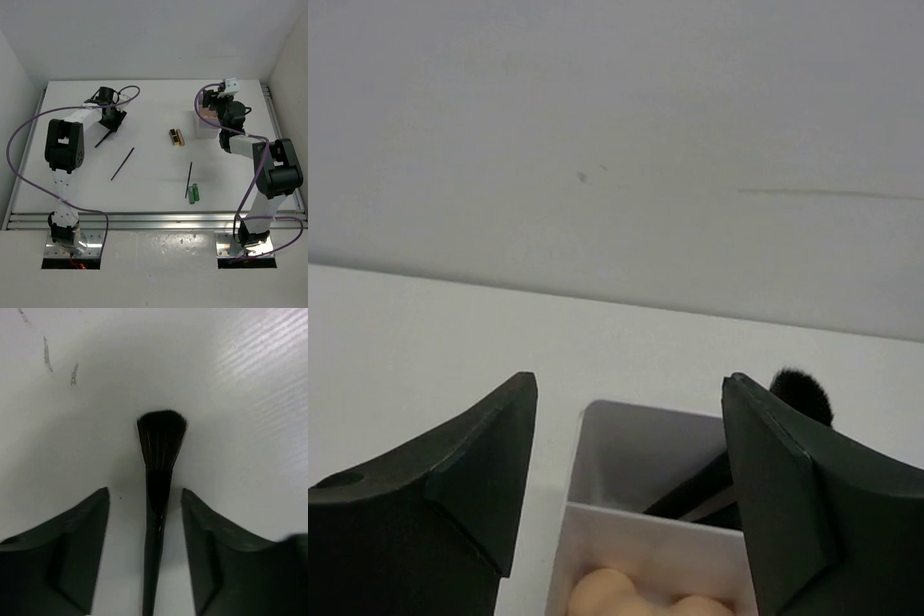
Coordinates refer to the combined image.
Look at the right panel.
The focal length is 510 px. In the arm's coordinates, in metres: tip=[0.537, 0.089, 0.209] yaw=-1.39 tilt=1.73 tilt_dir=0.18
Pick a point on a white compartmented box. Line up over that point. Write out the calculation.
White compartmented box: at (604, 449)
Where the gripper would land: (632, 597)
Offset right in the picture ~ -0.014 m
Offset up in the picture ~ 0.063 m
Picture right, in the arm's axes = (cos(yaw), sin(yaw)) = (cos(-1.39), sin(-1.39)) = (0.180, -0.984)
Picture up, in the arm's axes = (-sin(yaw), cos(yaw)) = (0.984, 0.180)
Move = offset right * picture right + offset up * picture up = -0.014 * (0.180, -0.984) + 0.063 * (0.984, 0.180) = (0.059, 0.025) m
New position = tip + move = (0.537, 0.089) + (0.059, 0.025) = (0.596, 0.114) m
Distance to move = sqrt(0.059**2 + 0.025**2) = 0.064 m
Lined up before moving (within 0.02 m)? 0.064 >= 0.02, so no
